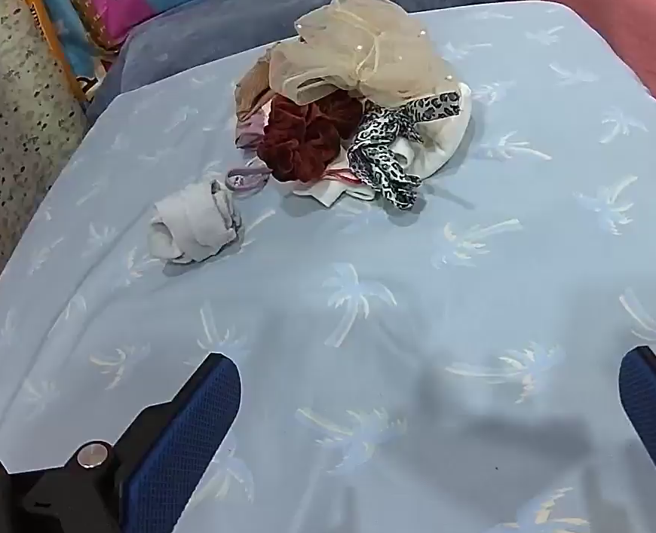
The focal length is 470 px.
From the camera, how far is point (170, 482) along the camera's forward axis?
82mm

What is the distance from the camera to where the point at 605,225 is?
0.241m

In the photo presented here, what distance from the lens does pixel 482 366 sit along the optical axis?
217mm

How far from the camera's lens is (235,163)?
1.301ft

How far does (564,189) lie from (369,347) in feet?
0.529

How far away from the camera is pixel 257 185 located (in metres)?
0.362

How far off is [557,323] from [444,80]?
0.193 metres

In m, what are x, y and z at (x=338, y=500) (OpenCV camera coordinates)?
(0.000, 0.110, 0.200)

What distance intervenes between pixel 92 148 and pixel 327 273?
1.432 ft

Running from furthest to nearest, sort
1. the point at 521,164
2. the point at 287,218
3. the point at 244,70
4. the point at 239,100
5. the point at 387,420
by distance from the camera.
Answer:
1. the point at 244,70
2. the point at 239,100
3. the point at 287,218
4. the point at 521,164
5. the point at 387,420

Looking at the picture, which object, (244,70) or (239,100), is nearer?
(239,100)

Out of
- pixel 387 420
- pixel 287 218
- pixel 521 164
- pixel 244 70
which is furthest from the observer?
pixel 244 70

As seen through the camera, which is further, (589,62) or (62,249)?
(62,249)

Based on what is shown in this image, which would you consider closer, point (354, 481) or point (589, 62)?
point (354, 481)

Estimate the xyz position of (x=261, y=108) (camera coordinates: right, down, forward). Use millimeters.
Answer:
(-60, -129, 372)

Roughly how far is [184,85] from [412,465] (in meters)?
0.548

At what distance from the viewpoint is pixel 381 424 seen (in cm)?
21.7

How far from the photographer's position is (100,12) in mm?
833

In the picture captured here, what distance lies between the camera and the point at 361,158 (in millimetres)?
296

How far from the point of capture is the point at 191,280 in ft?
1.057

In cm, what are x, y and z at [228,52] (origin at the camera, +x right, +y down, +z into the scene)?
(-17.2, -32.9, 67.0)

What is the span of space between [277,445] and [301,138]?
190mm

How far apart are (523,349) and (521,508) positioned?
0.267 feet
